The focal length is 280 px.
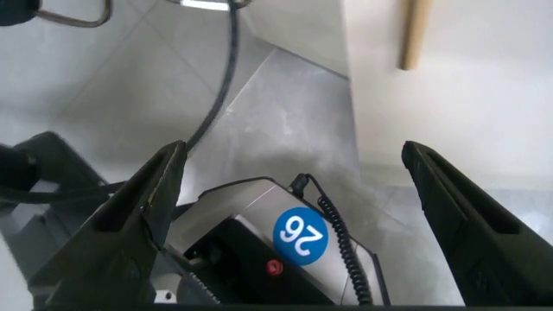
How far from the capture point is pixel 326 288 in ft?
1.862

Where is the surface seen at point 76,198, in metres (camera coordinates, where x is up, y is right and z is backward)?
(-0.067, -0.318, -0.448)

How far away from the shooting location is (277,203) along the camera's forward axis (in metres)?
0.633

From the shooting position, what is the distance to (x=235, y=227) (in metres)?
0.631

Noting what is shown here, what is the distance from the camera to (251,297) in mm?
572

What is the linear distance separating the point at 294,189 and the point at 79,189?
0.415 m

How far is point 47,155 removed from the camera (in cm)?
49.3

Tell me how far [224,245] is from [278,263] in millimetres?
127

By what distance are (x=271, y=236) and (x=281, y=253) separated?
0.134 feet

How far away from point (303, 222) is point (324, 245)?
0.064m

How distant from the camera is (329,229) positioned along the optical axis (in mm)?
601

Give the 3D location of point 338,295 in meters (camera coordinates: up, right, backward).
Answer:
(-0.278, 0.124, -0.560)

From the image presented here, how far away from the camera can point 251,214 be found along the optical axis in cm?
63.5

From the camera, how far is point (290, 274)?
1.907ft

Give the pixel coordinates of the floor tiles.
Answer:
(285,95)
